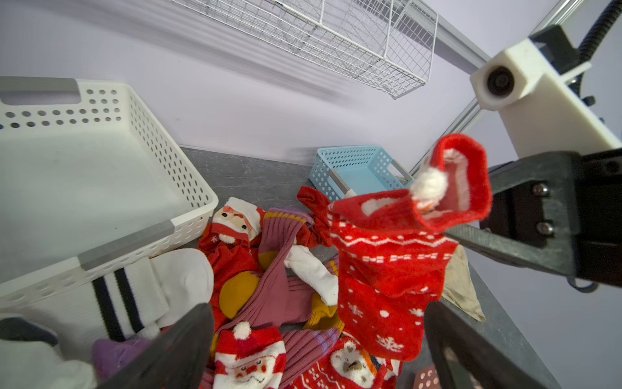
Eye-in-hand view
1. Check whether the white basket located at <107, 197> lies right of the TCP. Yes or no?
no
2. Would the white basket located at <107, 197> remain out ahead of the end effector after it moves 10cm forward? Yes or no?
yes
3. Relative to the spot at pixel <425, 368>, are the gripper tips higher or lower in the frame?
higher
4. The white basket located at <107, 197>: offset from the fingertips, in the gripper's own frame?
0.303m to the left / 0.064m down / 0.220m forward
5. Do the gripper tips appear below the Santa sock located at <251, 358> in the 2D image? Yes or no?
no
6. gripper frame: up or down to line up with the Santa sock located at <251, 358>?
down
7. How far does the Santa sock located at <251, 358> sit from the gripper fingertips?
0.206m
